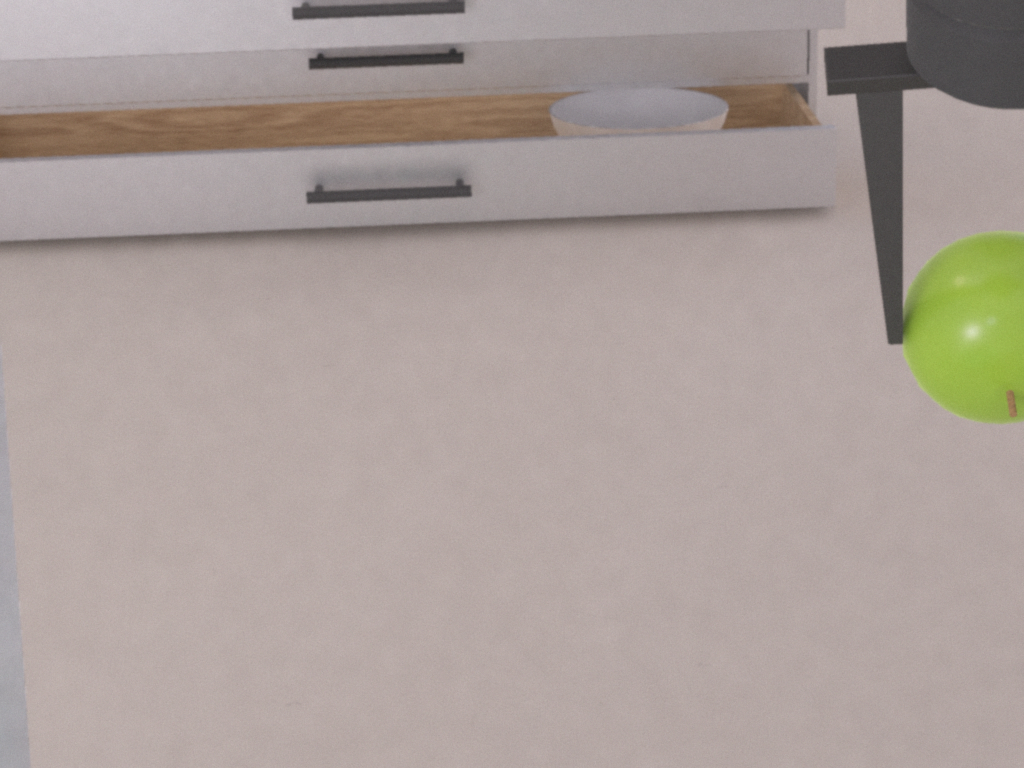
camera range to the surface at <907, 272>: 1.88 meters.
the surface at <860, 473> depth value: 1.48 meters.
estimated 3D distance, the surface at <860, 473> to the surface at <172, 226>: 0.80 meters.
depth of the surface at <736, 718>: 1.17 meters.
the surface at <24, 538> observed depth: 1.42 meters.
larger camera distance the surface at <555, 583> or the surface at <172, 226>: The surface at <172, 226>.
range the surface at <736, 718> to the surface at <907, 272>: 0.79 meters.
